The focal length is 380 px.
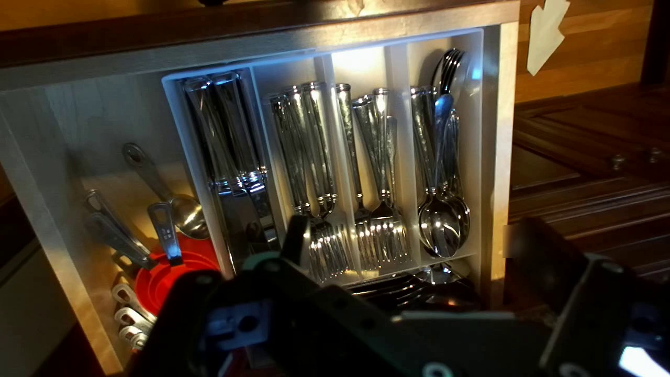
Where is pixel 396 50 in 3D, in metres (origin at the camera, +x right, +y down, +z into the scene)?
(0.058, -0.138, 0.378)

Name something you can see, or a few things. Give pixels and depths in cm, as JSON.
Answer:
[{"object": "utensil organizer", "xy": [401, 73], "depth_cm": 38.4}]

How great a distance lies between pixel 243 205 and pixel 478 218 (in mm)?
255

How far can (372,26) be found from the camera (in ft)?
1.029

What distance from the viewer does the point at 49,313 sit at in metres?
0.438

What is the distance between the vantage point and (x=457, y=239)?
0.430 metres

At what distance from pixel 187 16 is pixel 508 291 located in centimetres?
43.5

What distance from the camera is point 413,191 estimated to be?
415mm

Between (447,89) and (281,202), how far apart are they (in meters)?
0.201

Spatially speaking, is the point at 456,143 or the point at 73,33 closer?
the point at 73,33

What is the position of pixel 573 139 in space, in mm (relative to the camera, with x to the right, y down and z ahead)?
(533, -115, 866)

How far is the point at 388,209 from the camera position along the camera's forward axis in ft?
1.427

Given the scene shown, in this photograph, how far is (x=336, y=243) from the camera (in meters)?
0.423

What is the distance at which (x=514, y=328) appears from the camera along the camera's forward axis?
9.2 centimetres

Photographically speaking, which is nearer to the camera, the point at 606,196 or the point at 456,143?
the point at 456,143

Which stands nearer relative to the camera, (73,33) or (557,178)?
(73,33)

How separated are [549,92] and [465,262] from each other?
3.532 feet

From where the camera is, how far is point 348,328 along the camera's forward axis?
0.083m
